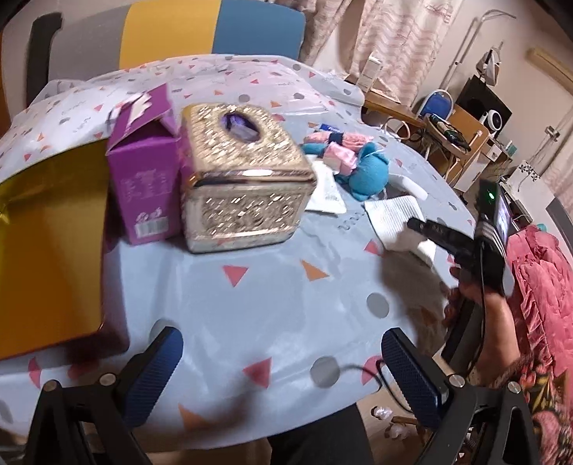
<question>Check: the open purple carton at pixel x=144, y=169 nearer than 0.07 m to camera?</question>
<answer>No.</answer>
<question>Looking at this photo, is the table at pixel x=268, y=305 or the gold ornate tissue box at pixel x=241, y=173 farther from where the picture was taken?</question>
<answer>That would be the table.</answer>
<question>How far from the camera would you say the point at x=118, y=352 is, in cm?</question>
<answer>It's 14.5 cm away.</answer>
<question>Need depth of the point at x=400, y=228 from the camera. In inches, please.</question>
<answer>About 13.5 in from the camera.</answer>
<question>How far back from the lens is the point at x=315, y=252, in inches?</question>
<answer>Around 11.1 in.</answer>
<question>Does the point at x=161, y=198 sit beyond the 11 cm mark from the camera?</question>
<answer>Yes.</answer>
